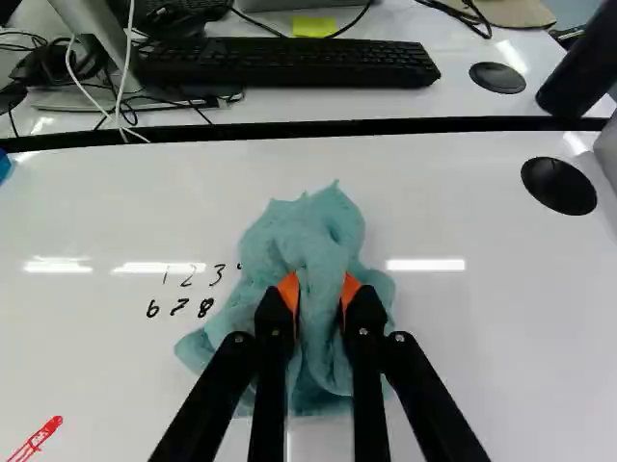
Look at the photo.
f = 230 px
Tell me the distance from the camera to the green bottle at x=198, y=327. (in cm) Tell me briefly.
This photo doesn't show any green bottle.

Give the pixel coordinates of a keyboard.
x=288, y=63

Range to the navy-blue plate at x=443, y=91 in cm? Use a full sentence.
I can't tell, because I don't see any navy-blue plate.

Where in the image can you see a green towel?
x=318, y=237

